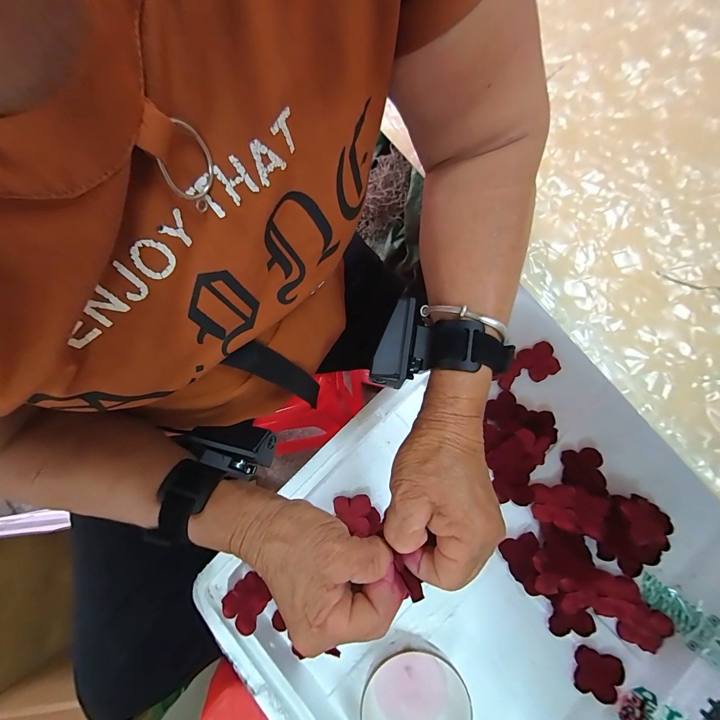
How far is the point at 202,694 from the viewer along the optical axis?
0.820m

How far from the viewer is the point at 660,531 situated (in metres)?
0.380

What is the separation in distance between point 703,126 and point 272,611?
0.673 m

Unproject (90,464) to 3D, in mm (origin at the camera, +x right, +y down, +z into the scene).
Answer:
(-181, 70, 215)

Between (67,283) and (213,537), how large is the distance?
0.169 metres

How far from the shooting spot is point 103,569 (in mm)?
328

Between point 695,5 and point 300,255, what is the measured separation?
0.458 metres

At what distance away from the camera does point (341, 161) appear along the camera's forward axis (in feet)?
0.571

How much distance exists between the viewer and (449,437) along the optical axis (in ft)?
0.670

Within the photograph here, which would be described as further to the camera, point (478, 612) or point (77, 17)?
point (478, 612)

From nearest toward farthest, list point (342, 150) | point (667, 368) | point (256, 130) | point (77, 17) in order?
1. point (77, 17)
2. point (256, 130)
3. point (342, 150)
4. point (667, 368)

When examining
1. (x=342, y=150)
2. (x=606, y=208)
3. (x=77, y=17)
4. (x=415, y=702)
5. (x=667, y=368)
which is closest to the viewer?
(x=77, y=17)

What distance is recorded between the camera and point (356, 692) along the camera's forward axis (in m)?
0.374

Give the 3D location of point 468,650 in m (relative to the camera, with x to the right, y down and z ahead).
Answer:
(0.130, 0.350, 0.385)

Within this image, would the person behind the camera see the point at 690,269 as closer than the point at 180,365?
No

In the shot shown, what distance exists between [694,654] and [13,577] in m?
0.986

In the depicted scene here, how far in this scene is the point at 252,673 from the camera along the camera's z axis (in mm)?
345

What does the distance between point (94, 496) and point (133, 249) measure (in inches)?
6.87

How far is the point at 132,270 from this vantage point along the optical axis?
0.144 metres

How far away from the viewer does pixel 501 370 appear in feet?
0.745

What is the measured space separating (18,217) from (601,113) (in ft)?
1.376

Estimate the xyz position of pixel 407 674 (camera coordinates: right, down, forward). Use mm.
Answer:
(54, 359, 365)

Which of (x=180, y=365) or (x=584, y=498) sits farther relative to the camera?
(x=584, y=498)
